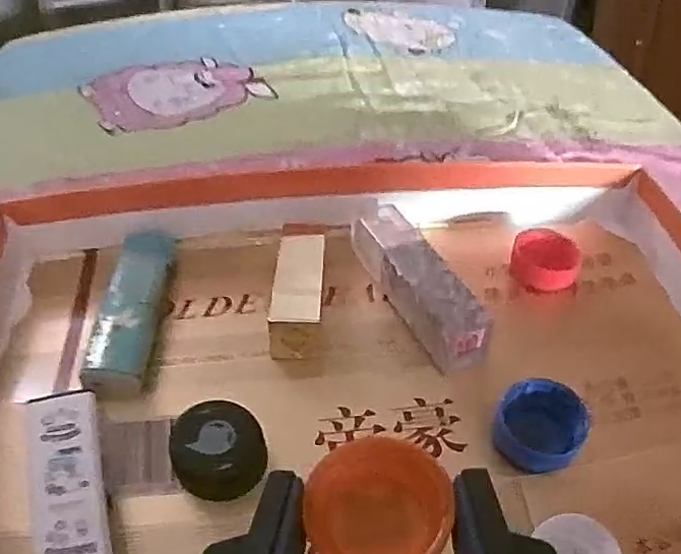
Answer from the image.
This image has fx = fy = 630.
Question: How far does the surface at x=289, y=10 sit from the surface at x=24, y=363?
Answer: Looks like 40.2 centimeters.

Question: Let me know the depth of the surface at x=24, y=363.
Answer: It's 21.3 centimeters away.

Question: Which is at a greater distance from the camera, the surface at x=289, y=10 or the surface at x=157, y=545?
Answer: My answer is the surface at x=289, y=10.

